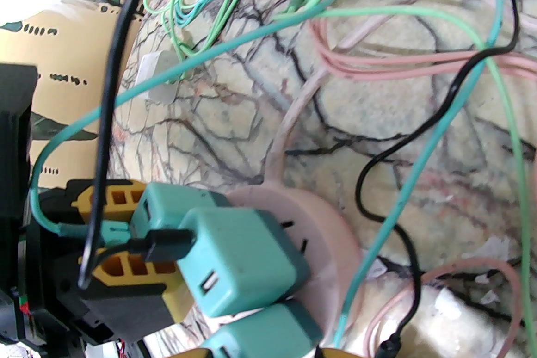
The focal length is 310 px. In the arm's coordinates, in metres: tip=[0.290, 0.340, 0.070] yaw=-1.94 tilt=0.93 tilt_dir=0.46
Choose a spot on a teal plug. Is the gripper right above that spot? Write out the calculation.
Teal plug: at (251, 348)
Spot straight below the gripper: (348, 305)
Offset right in the picture ≈ -0.010 m
Offset up in the picture ≈ -0.007 m
Picture right, in the arm's axes = (cos(yaw), sin(yaw)) = (cos(-1.94), sin(-1.94)) = (-0.361, -0.933)
Picture up, in the arm's axes = (-sin(yaw), cos(yaw)) = (0.933, -0.361)
Move = offset right · picture right + offset up · picture up = -0.010 · (-0.361, -0.933) + (-0.007) · (0.933, -0.361) = (-0.003, 0.012) m
Goal = tip + move = (0.290, 0.340) + (-0.003, 0.012) = (0.287, 0.352) m
Length of the move = √((-0.003)² + 0.012²) = 0.012 m
Lined up (within 0.02 m)? 0.012 < 0.02, so yes
